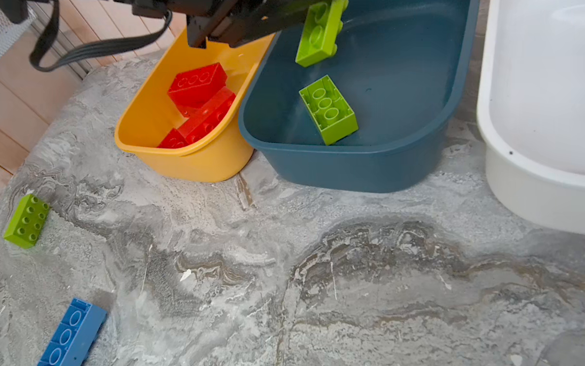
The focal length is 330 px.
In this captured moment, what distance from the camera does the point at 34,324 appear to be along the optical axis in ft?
1.080

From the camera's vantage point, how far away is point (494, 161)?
19.9cm

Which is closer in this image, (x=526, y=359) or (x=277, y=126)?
(x=526, y=359)

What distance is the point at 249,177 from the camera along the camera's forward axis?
340 mm

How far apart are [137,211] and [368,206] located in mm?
271

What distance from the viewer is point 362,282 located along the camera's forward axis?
0.240 metres

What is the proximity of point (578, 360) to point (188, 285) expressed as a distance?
26.7 centimetres

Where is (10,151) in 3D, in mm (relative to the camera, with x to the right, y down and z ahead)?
(-580, -61, 612)

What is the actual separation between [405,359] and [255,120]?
0.685ft

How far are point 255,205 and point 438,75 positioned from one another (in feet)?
0.662

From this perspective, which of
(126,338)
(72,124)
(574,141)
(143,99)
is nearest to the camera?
(574,141)

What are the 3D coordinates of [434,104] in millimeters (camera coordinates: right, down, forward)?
(121, -63, 303)

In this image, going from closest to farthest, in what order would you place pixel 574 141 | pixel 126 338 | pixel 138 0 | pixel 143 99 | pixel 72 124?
1. pixel 138 0
2. pixel 574 141
3. pixel 126 338
4. pixel 143 99
5. pixel 72 124

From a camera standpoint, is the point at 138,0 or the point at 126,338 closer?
the point at 138,0

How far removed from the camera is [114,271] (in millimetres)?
332

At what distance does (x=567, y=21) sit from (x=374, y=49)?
0.506 ft

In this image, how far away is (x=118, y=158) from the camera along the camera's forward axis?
1.504ft

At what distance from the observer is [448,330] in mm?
206

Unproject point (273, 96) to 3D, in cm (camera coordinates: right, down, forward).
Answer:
(-2.1, -7.8, 32.3)

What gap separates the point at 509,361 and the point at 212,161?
0.257m

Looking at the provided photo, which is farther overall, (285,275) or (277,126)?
(277,126)

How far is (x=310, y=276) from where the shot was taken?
255mm

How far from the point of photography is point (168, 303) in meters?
0.285
